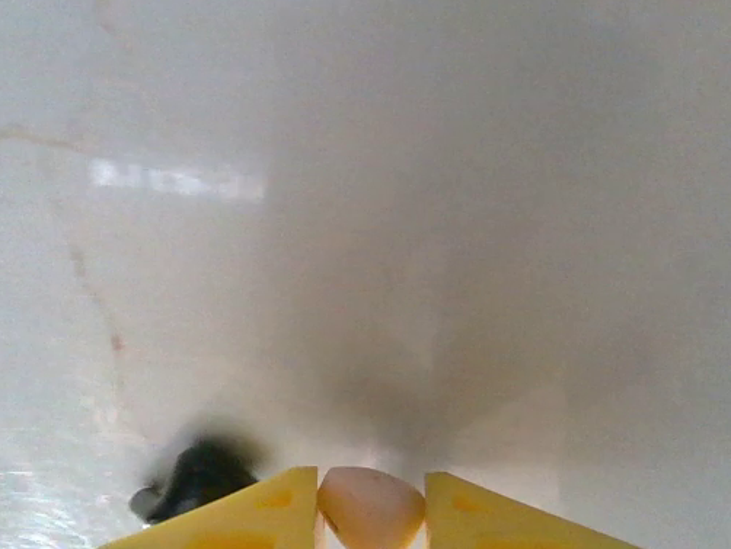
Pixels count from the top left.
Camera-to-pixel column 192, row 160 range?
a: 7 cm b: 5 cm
a
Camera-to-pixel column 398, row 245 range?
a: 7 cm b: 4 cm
a
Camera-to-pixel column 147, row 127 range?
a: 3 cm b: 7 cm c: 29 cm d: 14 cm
b
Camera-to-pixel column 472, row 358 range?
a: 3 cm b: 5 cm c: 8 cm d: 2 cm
c
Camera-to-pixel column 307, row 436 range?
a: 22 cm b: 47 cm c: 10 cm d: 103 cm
c
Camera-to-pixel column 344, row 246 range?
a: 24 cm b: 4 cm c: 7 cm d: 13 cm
c
